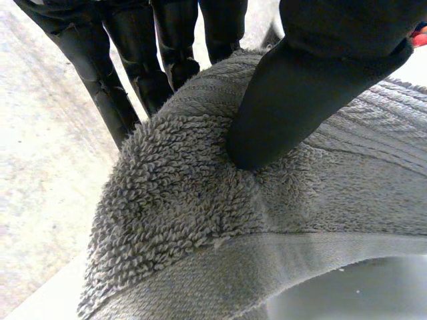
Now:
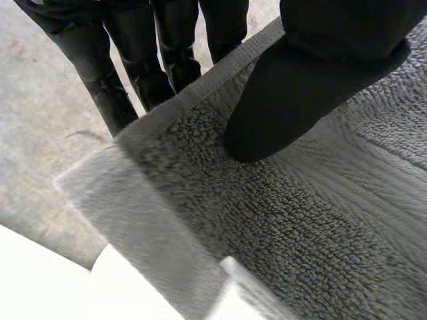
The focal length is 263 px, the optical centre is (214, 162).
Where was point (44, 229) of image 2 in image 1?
out of view
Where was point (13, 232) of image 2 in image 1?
out of view
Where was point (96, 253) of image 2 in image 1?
out of view
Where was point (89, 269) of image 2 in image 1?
out of view
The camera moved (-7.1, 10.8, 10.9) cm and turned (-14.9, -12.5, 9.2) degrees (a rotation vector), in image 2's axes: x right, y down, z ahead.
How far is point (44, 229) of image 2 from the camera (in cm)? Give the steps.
In image 1: out of view, so can't triangulate
Estimated depth ≈ 60.1 cm
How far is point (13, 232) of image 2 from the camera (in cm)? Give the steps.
In image 1: out of view, so can't triangulate
Estimated depth ≈ 56.3 cm
